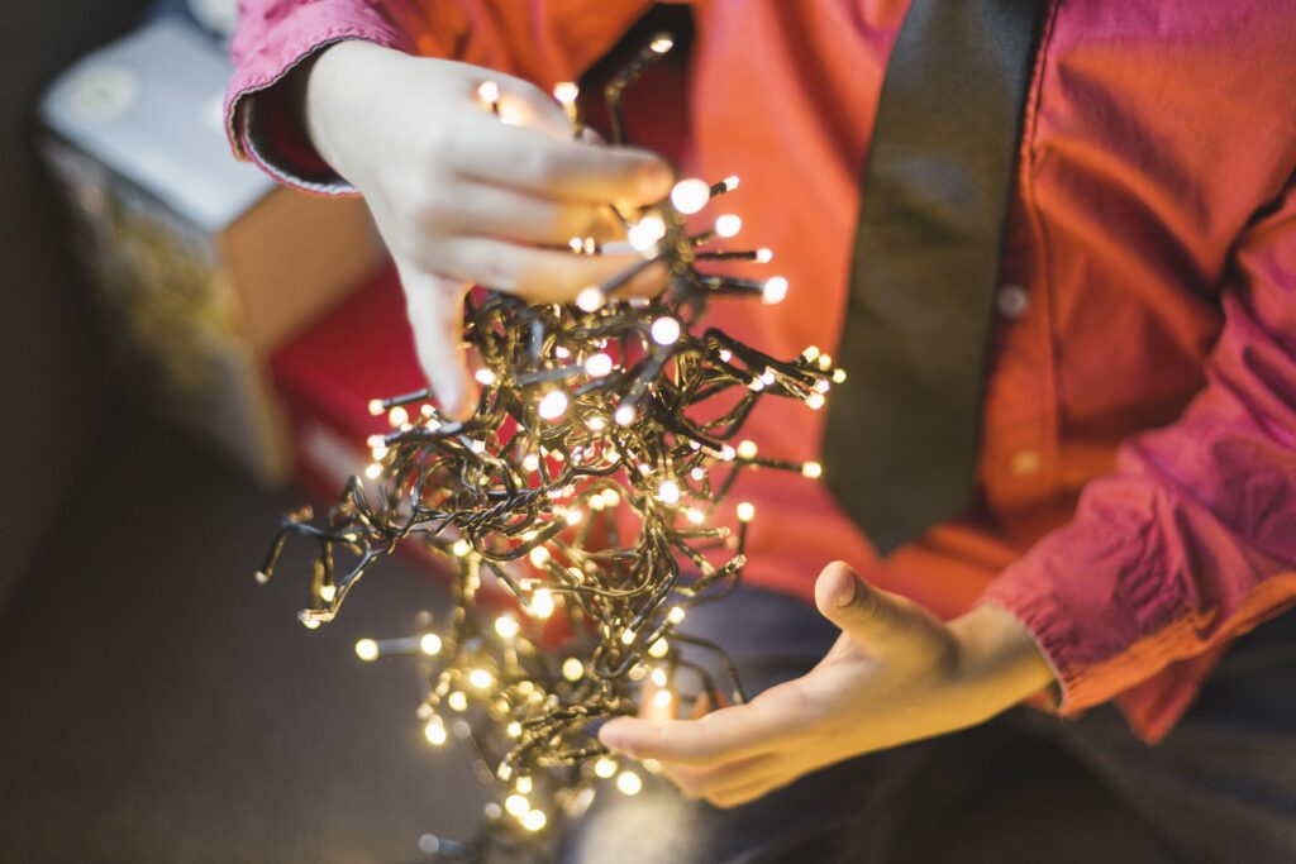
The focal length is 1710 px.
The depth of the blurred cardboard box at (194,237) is 112.9 centimeters.
